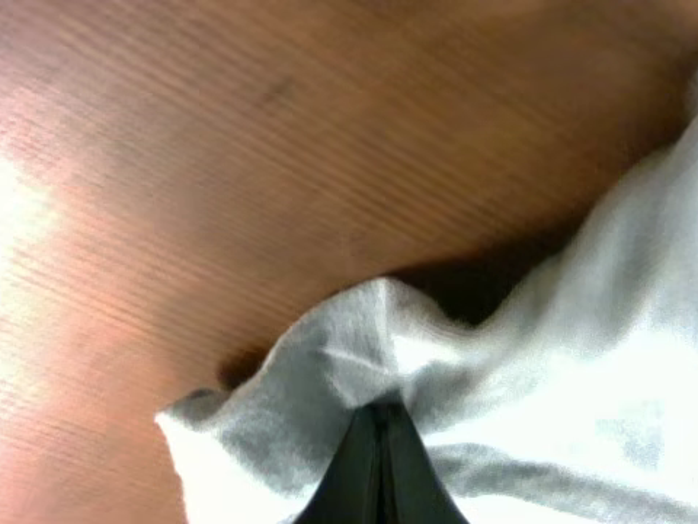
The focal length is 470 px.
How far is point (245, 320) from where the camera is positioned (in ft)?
0.288

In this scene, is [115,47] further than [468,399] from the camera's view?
No

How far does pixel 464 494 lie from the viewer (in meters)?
0.105

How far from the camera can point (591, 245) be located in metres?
0.074

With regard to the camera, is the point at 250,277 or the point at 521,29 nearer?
the point at 521,29

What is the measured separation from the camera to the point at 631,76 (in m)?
0.063

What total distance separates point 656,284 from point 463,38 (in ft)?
0.168

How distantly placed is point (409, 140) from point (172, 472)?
0.295 ft

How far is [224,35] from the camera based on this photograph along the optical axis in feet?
0.216

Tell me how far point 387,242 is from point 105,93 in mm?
47

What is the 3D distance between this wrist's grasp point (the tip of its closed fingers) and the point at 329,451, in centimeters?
1.3

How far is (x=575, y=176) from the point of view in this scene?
71 mm

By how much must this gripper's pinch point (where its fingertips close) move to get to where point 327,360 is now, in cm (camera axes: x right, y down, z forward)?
(-1.1, -1.5, -0.5)

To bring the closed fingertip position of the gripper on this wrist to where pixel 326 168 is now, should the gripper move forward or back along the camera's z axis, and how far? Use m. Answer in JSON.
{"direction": "back", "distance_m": 0.022}

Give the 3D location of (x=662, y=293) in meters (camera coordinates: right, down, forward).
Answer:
(0.053, 0.005, 0.076)

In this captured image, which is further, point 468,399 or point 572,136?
point 468,399

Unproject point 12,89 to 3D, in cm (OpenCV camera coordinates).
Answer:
(-4.8, -2.5, 7.2)

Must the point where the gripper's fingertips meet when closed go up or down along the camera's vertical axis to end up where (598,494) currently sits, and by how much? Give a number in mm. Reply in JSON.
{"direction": "down", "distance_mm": 20}

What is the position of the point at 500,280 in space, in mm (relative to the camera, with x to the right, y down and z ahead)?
(26, 3, 80)

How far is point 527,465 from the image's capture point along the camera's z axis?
100 mm

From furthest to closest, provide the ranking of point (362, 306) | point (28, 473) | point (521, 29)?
point (28, 473)
point (362, 306)
point (521, 29)

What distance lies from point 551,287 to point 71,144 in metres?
0.080

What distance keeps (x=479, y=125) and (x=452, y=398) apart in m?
0.051

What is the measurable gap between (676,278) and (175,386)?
3.72 inches

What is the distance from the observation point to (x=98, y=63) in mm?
69

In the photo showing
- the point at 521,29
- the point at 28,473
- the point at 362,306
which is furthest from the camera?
the point at 28,473

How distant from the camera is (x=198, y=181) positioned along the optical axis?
76 mm
